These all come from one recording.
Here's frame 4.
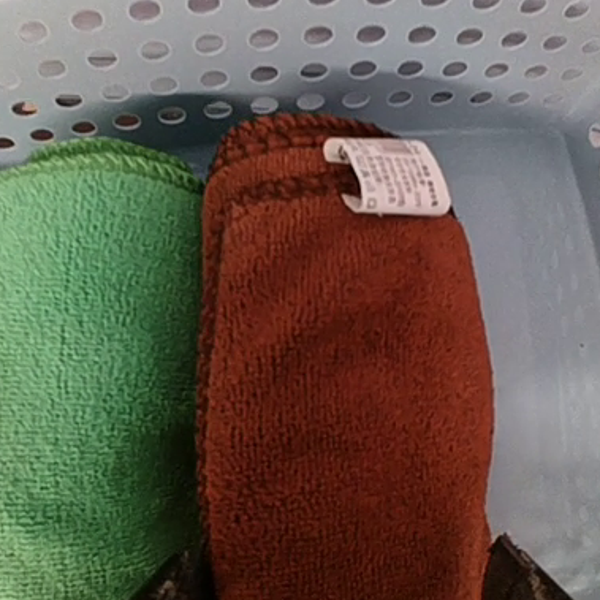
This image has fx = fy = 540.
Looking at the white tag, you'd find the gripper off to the left in this shot.
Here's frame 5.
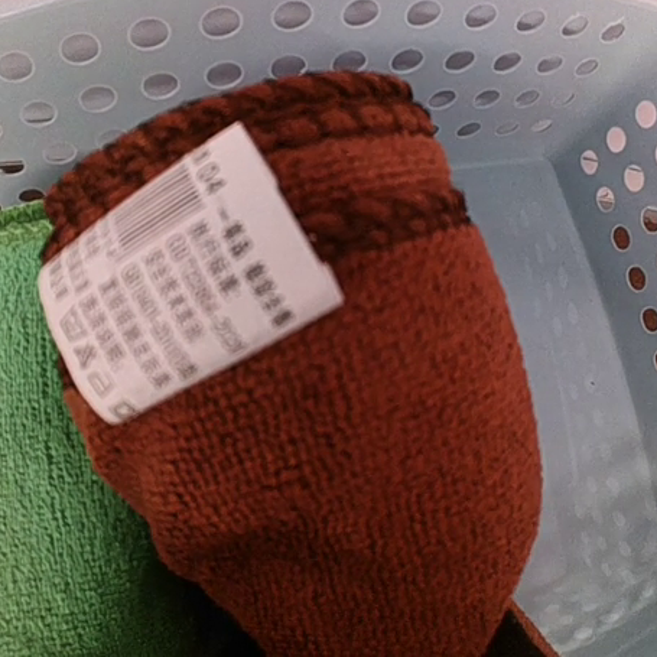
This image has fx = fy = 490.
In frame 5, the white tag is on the left.
